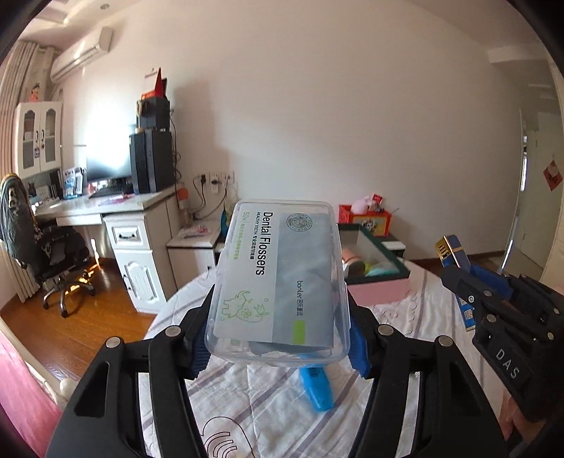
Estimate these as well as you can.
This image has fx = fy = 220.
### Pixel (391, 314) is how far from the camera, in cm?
Looks like 29.2cm.

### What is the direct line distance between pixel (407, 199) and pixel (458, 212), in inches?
The distance is about 28.4in.

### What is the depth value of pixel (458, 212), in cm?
I'd say 156.0cm.

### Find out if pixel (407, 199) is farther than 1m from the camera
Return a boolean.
True

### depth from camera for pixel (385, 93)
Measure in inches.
The camera is 47.6in from pixel (385, 93).

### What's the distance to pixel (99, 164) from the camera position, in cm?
It's roughly 114.7cm from the lens.

